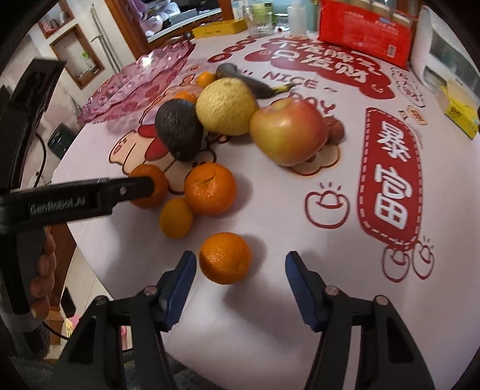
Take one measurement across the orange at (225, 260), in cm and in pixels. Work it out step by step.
Real size ≈ 3.8 cm
Edge pixels: (225, 232), (225, 284)
Size in pixels = 284 - 232 = 52 px
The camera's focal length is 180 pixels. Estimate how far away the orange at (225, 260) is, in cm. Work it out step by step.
Distance from the camera = focal length * real size / size in pixels = 180 * 3.8 / 52 = 13.2 cm
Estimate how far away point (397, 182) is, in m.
0.149
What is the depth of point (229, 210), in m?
0.169
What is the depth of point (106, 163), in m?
0.237
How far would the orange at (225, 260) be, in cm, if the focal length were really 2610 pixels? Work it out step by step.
Distance from the camera = focal length * real size / size in pixels = 2610 * 3.8 / 52 = 190.7 cm
